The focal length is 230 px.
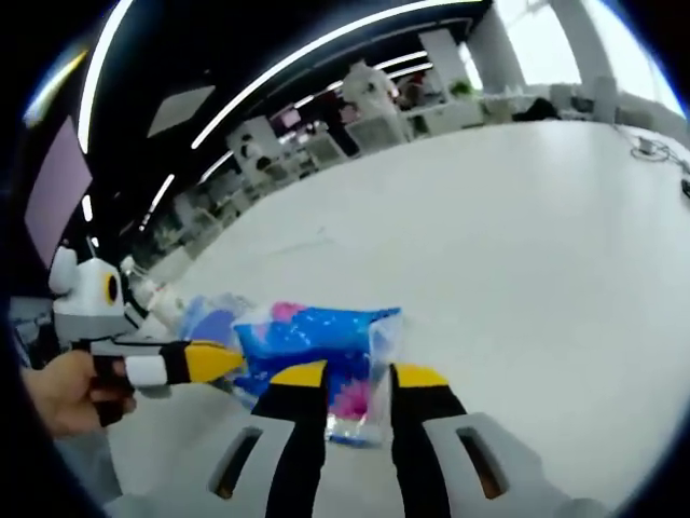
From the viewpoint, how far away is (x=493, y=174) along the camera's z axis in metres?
0.305

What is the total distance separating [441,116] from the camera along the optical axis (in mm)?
2195

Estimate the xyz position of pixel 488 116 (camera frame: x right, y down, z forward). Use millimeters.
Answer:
(1788, -1990, 2224)

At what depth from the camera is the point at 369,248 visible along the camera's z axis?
0.916 feet

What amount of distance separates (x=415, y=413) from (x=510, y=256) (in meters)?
0.170

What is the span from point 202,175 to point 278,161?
310.6cm

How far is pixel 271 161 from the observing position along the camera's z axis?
269.9 centimetres

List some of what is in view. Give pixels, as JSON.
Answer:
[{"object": "packet", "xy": [325, 340]}]

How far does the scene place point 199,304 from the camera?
31.5cm

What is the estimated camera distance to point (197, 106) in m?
2.213

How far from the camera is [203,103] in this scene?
7.368 ft

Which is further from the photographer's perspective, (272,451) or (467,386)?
(467,386)

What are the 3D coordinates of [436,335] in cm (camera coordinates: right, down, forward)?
(5.7, 5.1, 15.2)

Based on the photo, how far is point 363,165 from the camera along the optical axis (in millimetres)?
680

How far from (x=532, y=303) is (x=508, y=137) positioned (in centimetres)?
54.0

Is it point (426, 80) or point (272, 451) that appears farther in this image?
point (426, 80)

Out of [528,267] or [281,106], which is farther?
[281,106]

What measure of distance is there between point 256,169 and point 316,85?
9.198ft
